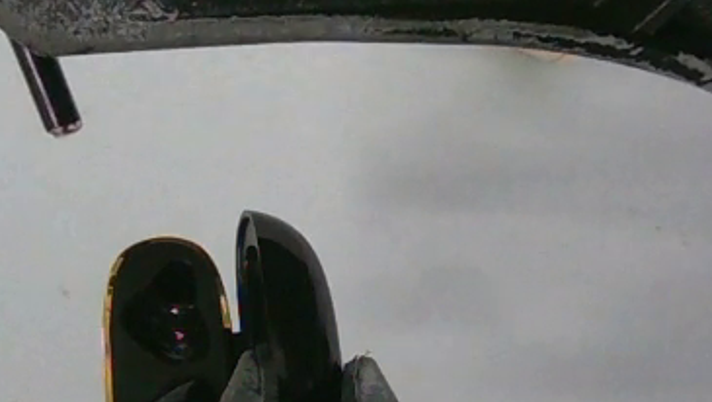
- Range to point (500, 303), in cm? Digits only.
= 31.1
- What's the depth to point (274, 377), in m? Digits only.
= 0.127
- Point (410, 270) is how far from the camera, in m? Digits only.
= 0.296
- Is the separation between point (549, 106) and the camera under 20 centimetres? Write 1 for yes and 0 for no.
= 0
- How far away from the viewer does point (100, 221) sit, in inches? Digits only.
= 9.9
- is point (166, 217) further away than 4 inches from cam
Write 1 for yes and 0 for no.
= 1
